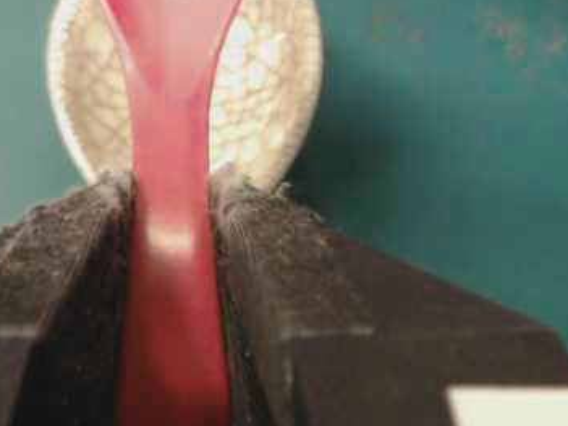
> Point to the small crackle-patterned dish. If something is missing from the image, reply "can't see it".
(272, 73)
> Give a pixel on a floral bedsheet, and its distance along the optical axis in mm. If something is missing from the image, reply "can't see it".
can't see it
> How far away does the point at (287, 180) sit from the point where this was shot in mm?
253
